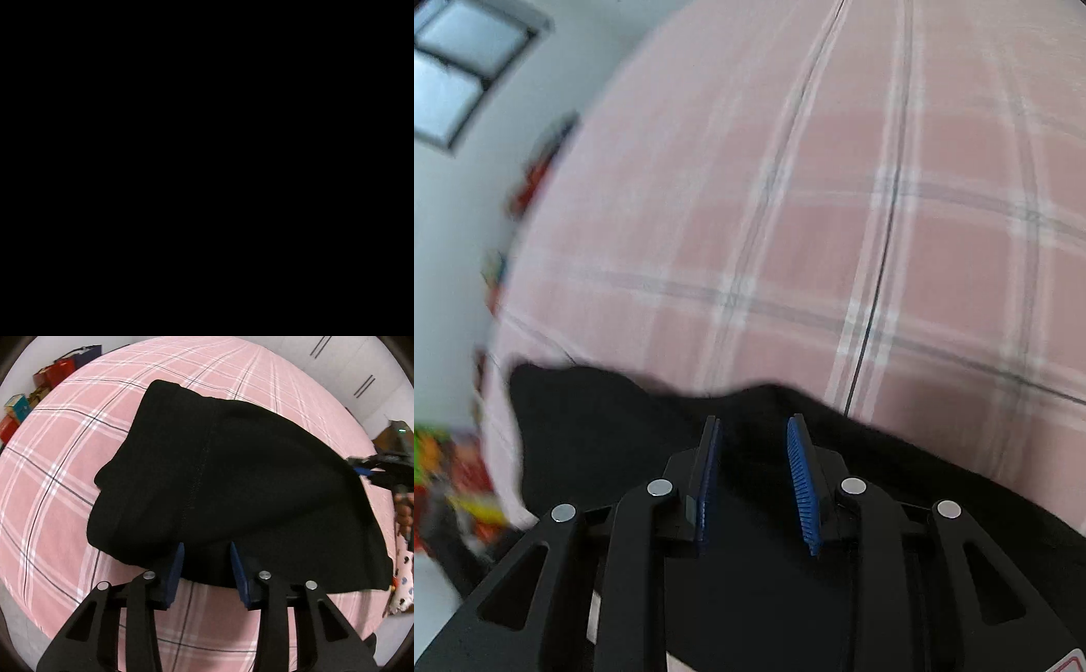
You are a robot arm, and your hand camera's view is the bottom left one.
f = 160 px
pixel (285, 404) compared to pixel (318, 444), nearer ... pixel (318, 444)
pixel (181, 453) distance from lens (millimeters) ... 136
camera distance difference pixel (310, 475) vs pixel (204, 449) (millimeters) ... 27
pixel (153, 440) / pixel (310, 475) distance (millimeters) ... 189
